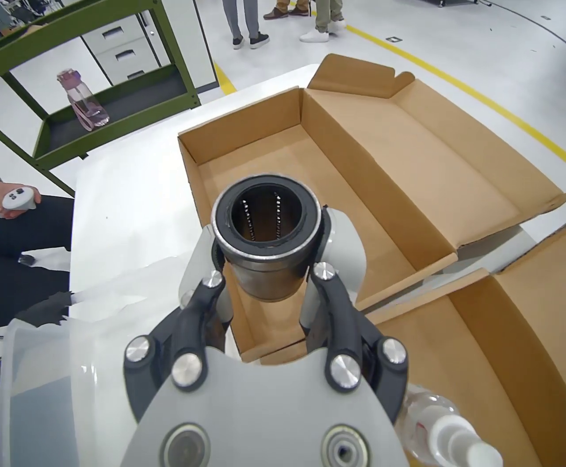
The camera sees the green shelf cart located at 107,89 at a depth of 86.9 centimetres.
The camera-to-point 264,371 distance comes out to 5.8 centimetres.
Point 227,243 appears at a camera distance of 9.6 centimetres.
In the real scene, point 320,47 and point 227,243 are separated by 226.8 centimetres, point to point.
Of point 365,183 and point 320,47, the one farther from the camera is point 320,47.
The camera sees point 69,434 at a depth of 20.5 centimetres.
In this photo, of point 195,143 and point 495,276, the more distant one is point 195,143.
